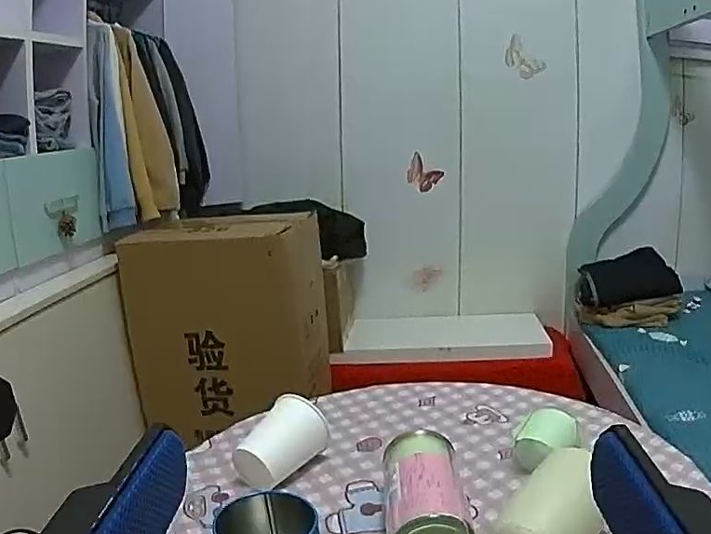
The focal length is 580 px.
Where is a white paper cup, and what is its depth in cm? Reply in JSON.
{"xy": [288, 438], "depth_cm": 54.8}
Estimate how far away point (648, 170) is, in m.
1.804
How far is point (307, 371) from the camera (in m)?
1.360
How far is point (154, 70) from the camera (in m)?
1.550
